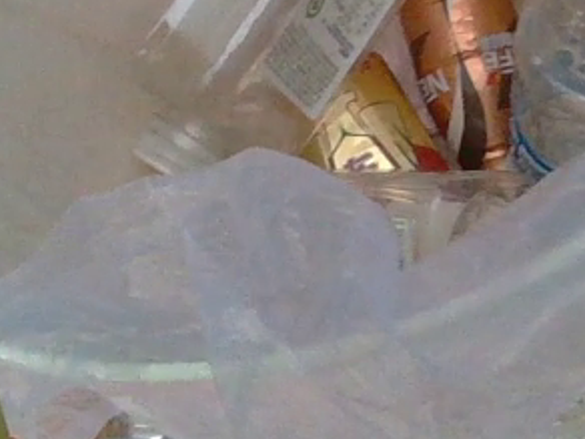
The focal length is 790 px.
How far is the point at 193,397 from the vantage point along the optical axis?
0.393 feet

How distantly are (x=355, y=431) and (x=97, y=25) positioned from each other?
240 millimetres

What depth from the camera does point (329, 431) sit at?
0.12m

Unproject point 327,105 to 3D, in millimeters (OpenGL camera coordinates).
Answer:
(17, 54, -365)

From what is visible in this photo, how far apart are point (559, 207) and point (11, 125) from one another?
0.672ft

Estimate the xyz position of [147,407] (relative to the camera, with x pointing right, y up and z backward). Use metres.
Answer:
(-0.021, -0.028, -0.125)

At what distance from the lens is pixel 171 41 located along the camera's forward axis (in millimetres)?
328

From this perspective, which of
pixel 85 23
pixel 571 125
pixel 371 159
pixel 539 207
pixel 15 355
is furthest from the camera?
pixel 371 159

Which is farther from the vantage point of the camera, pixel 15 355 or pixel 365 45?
pixel 365 45

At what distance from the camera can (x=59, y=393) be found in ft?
0.42

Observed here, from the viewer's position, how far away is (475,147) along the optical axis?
37.6cm

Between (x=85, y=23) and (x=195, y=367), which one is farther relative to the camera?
(x=85, y=23)

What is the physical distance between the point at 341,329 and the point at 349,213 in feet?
0.07

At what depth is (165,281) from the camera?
0.401 ft

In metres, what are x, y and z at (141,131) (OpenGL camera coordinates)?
(-0.063, 0.038, -0.336)

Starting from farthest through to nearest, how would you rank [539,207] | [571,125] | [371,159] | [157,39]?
[371,159], [157,39], [571,125], [539,207]

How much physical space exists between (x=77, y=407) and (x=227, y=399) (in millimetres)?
29

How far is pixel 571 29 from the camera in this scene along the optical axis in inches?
10.28

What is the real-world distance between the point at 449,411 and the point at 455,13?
0.984 ft

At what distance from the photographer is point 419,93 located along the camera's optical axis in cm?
40.9

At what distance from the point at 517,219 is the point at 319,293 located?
2.9 cm

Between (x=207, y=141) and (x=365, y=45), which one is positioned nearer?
(x=207, y=141)

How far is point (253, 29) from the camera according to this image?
316 mm
